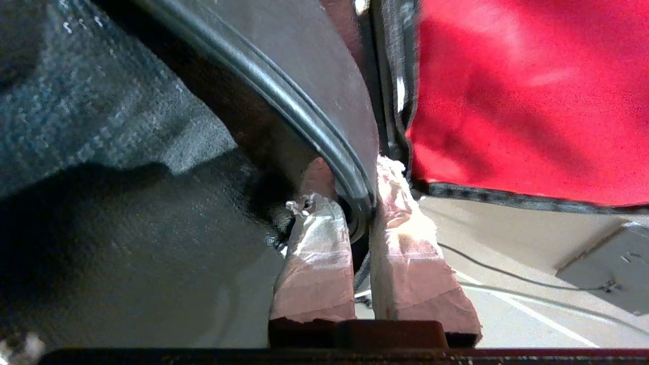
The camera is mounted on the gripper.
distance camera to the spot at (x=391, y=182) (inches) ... 5
